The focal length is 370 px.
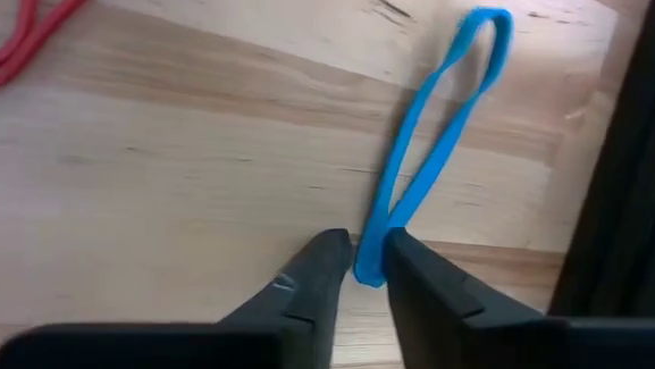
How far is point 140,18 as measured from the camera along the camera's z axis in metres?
0.078

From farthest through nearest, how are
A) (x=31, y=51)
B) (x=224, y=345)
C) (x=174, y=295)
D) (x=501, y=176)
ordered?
(x=501, y=176)
(x=174, y=295)
(x=31, y=51)
(x=224, y=345)

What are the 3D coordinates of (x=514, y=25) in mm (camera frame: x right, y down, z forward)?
(56, -47, 108)

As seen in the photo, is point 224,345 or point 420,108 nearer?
point 224,345

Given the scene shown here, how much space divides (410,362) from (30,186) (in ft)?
0.303

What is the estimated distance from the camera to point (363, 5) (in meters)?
0.092

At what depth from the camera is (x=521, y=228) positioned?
0.421 feet

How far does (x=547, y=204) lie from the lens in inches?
5.10

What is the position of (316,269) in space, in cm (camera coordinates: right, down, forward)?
(-0.2, 1.8, 7.7)

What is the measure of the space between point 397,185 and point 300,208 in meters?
0.030

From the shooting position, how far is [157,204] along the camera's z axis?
8.8 cm

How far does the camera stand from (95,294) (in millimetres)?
89

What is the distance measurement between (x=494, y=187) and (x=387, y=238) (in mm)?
44

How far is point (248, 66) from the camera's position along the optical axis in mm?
87

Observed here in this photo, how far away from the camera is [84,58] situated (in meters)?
0.077

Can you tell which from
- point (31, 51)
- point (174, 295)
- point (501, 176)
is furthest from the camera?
point (501, 176)

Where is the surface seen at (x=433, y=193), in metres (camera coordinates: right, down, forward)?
(0.032, 0.003, 0.113)

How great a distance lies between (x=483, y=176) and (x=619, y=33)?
68 mm

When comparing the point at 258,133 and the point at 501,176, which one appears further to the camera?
the point at 501,176

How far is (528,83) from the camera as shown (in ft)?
0.375

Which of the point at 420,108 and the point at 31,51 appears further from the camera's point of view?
the point at 420,108

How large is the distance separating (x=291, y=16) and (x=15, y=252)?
3.21 inches

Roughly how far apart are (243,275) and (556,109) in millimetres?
112
